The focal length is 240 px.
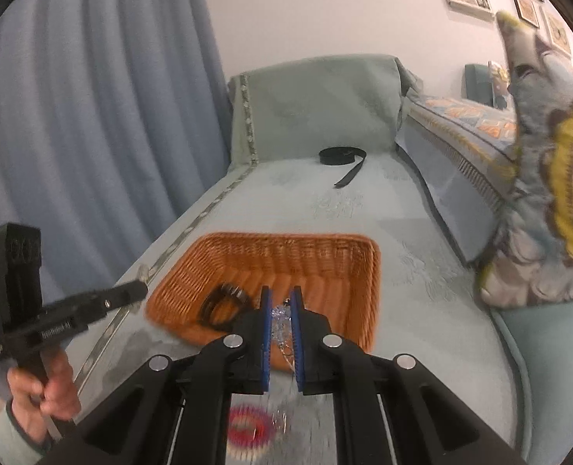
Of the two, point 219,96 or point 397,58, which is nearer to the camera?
point 397,58

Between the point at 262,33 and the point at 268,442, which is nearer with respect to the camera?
the point at 268,442

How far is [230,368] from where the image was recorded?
0.221 feet

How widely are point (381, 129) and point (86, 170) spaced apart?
1.038 m

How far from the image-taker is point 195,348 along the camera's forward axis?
0.925ft

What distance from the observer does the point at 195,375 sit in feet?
0.197

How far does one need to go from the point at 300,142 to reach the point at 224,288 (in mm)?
834

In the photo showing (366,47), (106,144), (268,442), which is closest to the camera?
(268,442)

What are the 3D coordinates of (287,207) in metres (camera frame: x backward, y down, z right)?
(-0.592, -0.063, 0.002)

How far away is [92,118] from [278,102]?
75.1 centimetres

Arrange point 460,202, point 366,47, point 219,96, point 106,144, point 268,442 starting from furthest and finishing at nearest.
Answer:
point 219,96, point 366,47, point 106,144, point 460,202, point 268,442

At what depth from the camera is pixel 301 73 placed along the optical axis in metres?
0.866

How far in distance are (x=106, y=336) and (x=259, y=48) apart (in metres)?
1.287

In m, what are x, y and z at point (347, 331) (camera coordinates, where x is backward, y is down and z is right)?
(-0.253, 0.114, 0.071)

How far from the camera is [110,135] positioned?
0.538m

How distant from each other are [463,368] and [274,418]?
22.6cm

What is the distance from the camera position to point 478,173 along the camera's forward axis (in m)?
0.318

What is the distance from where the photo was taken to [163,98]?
652 mm

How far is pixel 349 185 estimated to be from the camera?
2.090ft

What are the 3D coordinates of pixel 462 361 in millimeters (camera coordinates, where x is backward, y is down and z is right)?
(-197, 153, 212)

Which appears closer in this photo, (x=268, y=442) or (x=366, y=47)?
(x=268, y=442)

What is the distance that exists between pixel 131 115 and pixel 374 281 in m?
0.767

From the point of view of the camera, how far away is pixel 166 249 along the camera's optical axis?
1.734 ft
